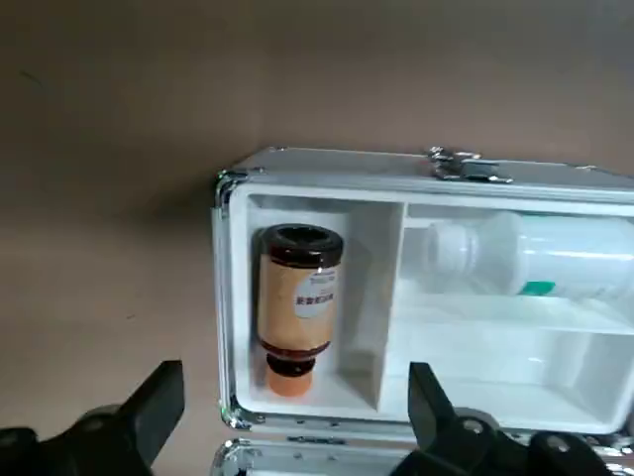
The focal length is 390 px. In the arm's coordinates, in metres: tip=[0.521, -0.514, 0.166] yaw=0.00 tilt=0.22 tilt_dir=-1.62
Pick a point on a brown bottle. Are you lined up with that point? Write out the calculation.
Brown bottle: at (300, 260)
Spot straight below the gripper: (305, 310)
Offset right in the picture ~ -0.001 m
Offset up in the picture ~ 0.028 m
Picture right, in the arm's axes = (cos(yaw), sin(yaw)) = (cos(0.00), sin(0.00)) = (1.000, 0.000)
Picture up, in the arm's axes = (-sin(yaw), cos(yaw)) = (0.000, 1.000)
Move = offset right * picture right + offset up * picture up = -0.001 * (1.000, 0.000) + 0.028 * (0.000, 1.000) = (-0.001, 0.028) m
New position = tip + move = (0.521, -0.514) + (-0.001, 0.028) = (0.520, -0.486) m
Length of the move = sqrt((-0.001)**2 + 0.028**2) = 0.028 m
Lined up (within 0.02 m)? 0.028 >= 0.02, so no
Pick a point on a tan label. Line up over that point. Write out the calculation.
Tan label: at (298, 297)
Spot straight below the gripper: (305, 310)
Offset right in the picture ~ -0.003 m
Offset up in the picture ~ 0.007 m
Picture right, in the arm's axes = (cos(yaw), sin(yaw)) = (cos(0.00), sin(0.00)) = (1.000, 0.000)
Picture up, in the arm's axes = (-sin(yaw), cos(yaw)) = (0.000, 1.000)
Move = offset right * picture right + offset up * picture up = -0.003 * (1.000, 0.000) + 0.007 * (0.000, 1.000) = (-0.003, 0.007) m
New position = tip + move = (0.521, -0.514) + (-0.003, 0.007) = (0.518, -0.507) m
Length of the move = sqrt((-0.003)**2 + 0.007**2) = 0.008 m
Lined up before the move (within 0.02 m)? 0.008 < 0.02, so yes
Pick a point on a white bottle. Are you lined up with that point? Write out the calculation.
White bottle: at (507, 253)
Spot straight below the gripper: (305, 310)
Offset right in the picture ~ 0.101 m
Offset up in the picture ~ 0.031 m
Picture right, in the arm's axes = (cos(yaw), sin(yaw)) = (cos(0.00), sin(0.00)) = (1.000, 0.000)
Picture up, in the arm's axes = (-sin(yaw), cos(yaw)) = (0.000, 1.000)
Move = offset right * picture right + offset up * picture up = 0.101 * (1.000, 0.000) + 0.031 * (0.000, 1.000) = (0.101, 0.031) m
New position = tip + move = (0.521, -0.514) + (0.101, 0.031) = (0.622, -0.483) m
Length of the move = sqrt(0.101**2 + 0.031**2) = 0.106 m
Lined up (within 0.02 m)? 0.106 >= 0.02, so no
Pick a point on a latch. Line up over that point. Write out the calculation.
Latch: at (452, 164)
Spot straight below the gripper: (305, 310)
Offset right in the picture ~ 0.073 m
Offset up in the picture ~ 0.073 m
Picture right, in the arm's axes = (cos(yaw), sin(yaw)) = (cos(0.00), sin(0.00)) = (1.000, 0.000)
Picture up, in the arm's axes = (-sin(yaw), cos(yaw)) = (0.000, 1.000)
Move = offset right * picture right + offset up * picture up = 0.073 * (1.000, 0.000) + 0.073 * (0.000, 1.000) = (0.073, 0.073) m
New position = tip + move = (0.521, -0.514) + (0.073, 0.073) = (0.594, -0.441) m
Length of the move = sqrt(0.073**2 + 0.073**2) = 0.103 m
Lined up before the move (within 0.02 m)? 0.103 >= 0.02, so no
